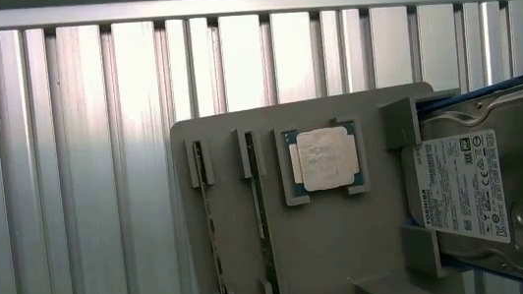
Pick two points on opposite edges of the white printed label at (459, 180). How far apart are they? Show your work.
Physical size ≈ 6.0 cm
Edges: (453, 137), (468, 235)
Size in pixels = √((468 - 453)² + (235 - 137)²) = 99 px
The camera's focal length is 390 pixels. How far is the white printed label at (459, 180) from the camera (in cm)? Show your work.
Distance from the camera = focal length × physical size / size in pixels = 390 × 6.0 / 99 = 23.6 cm
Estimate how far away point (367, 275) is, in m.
0.30
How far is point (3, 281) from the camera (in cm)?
27.9
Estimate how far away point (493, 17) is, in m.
0.31
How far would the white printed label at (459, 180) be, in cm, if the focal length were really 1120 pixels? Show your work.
Distance from the camera = focal length × physical size / size in pixels = 1120 × 6.0 / 99 = 67.9 cm
